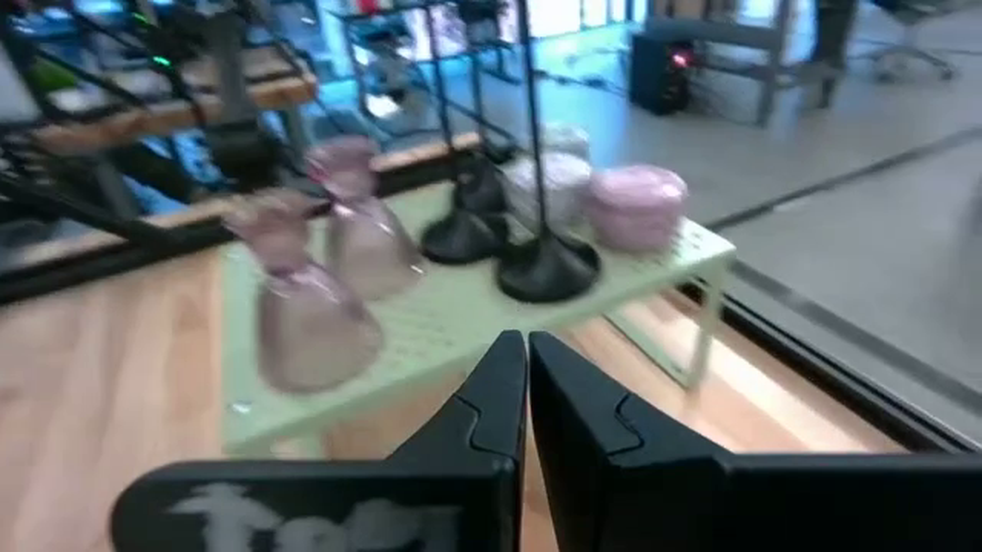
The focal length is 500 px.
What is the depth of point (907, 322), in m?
1.569
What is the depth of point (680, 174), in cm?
260.8
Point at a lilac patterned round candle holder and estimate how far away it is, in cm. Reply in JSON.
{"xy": [635, 204], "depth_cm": 30.6}
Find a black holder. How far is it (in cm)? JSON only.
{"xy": [547, 267], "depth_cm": 30.0}
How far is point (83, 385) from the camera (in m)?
0.486
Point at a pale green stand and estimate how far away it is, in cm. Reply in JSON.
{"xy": [448, 316], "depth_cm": 29.5}
